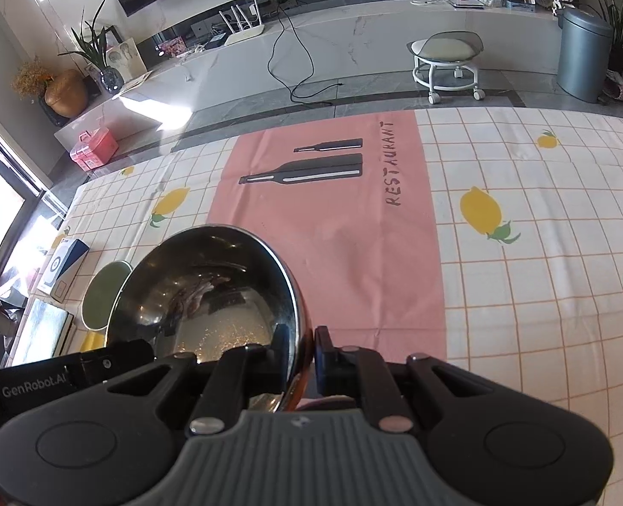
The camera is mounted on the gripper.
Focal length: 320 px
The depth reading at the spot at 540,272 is 263 millimeters.
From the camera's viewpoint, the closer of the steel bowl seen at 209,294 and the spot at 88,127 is the steel bowl seen at 209,294.
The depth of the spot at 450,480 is 41 millimeters.
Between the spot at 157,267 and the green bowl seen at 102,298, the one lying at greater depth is the green bowl seen at 102,298.
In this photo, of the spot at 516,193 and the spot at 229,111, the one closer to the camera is the spot at 516,193.
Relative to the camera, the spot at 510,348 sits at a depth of 237 millimeters.
